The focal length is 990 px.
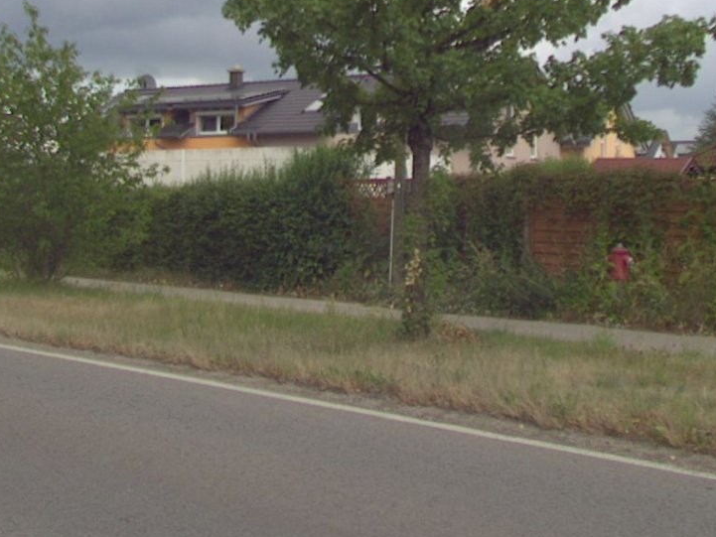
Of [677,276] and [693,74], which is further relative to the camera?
[677,276]

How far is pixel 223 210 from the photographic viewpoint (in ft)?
59.1

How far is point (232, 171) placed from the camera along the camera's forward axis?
1872cm

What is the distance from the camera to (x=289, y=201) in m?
17.2

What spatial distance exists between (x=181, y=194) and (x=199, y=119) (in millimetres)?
22506

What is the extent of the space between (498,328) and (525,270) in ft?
8.00

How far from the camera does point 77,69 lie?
12708 millimetres

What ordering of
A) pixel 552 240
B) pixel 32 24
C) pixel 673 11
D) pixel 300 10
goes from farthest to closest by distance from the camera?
pixel 552 240 → pixel 32 24 → pixel 673 11 → pixel 300 10

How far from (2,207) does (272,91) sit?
1138 inches

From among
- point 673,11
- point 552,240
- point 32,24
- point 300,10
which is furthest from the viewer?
point 552,240

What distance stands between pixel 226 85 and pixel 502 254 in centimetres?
3110

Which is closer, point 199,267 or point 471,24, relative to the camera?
point 471,24

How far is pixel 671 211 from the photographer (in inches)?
552

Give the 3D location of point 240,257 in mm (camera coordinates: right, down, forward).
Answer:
(-2125, -202, 17901)

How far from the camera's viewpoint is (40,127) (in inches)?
511

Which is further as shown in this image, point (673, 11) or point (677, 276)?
point (677, 276)

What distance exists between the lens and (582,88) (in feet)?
30.7

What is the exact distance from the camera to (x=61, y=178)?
14.5 metres

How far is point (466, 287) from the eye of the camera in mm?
15565

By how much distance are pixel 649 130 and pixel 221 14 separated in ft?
14.9

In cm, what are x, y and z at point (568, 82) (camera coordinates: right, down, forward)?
(199, -171, 936)

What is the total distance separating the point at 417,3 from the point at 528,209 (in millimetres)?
7412

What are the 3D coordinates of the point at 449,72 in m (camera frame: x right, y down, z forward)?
(0.85, -1.77, 9.17)
